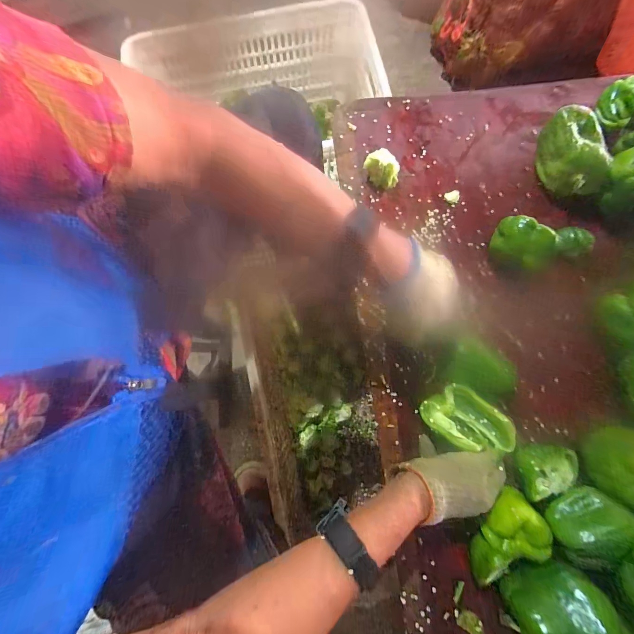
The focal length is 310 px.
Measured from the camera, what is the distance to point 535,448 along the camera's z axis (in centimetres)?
38.5

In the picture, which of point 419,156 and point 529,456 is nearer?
point 529,456

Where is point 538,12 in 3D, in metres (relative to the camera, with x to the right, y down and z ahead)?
(0.532, -0.731, 0.728)

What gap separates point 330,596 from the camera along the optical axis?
0.252 meters

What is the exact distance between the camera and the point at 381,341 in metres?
0.437

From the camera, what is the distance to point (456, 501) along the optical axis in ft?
1.002

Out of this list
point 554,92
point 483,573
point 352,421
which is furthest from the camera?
point 352,421

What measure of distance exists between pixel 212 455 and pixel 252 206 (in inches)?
11.47

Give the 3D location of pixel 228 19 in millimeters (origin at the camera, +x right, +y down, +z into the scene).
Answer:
(-189, -637, 647)

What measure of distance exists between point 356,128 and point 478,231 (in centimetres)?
25.2

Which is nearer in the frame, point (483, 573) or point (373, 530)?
point (373, 530)

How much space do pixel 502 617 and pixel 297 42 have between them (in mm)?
1049

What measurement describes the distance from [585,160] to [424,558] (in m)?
0.561

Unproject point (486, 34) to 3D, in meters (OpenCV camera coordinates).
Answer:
(0.444, -0.739, 0.793)

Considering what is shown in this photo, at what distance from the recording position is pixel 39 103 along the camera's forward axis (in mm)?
152

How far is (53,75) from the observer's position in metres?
0.157

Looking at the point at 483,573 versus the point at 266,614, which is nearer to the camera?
the point at 266,614

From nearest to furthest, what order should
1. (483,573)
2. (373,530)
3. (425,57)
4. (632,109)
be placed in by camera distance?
1. (373,530)
2. (483,573)
3. (632,109)
4. (425,57)

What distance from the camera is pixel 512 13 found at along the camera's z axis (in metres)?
0.744

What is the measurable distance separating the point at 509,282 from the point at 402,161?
24.3 cm

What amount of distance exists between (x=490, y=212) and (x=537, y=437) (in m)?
0.324

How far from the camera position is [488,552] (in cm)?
34.2

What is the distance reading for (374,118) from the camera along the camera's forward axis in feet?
1.616
